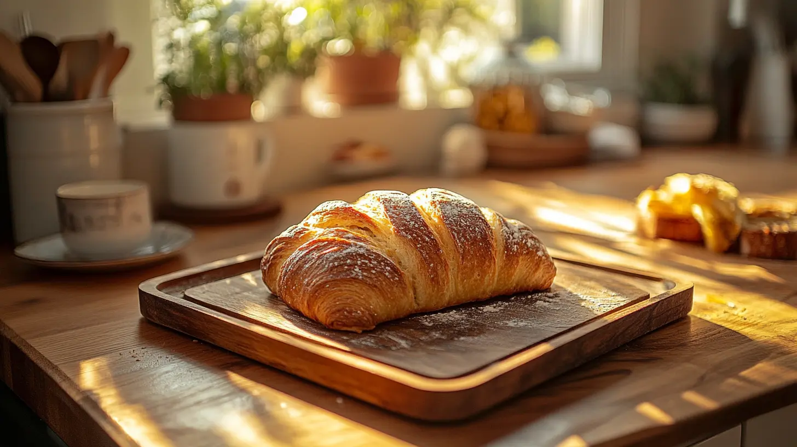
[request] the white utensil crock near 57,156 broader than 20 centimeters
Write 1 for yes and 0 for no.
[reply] 0
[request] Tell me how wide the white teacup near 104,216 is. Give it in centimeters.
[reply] 7.8 centimeters
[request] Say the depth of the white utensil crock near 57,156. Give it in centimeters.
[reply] 111.4 centimeters
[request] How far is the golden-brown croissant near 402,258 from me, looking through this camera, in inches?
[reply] 33.3 inches
